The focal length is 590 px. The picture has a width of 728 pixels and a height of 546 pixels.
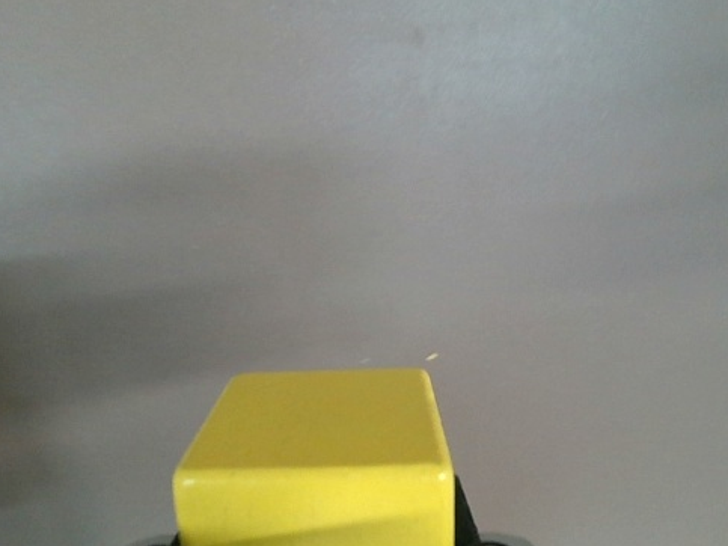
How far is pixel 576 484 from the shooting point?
1.414 ft

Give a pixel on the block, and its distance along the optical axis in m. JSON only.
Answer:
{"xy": [314, 475], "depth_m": 0.101}

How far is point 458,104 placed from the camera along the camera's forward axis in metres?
0.351

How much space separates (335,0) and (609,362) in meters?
0.297

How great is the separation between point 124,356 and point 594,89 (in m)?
0.340

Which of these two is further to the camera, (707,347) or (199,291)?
(707,347)

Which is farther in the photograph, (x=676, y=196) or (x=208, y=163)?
(x=676, y=196)

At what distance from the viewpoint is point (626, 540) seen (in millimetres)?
449

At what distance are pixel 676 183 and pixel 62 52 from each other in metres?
0.378

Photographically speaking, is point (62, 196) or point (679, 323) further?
point (679, 323)

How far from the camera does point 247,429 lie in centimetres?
11.7

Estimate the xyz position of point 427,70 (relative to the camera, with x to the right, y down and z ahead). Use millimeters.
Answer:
(37, -119, 345)

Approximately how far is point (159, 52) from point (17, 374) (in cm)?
22.2

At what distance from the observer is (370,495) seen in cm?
10.1

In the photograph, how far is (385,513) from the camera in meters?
0.101

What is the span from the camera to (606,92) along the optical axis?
1.167ft

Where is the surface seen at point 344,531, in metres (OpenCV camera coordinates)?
(-0.003, 0.046, 0.102)

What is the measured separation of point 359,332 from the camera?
1.263 ft
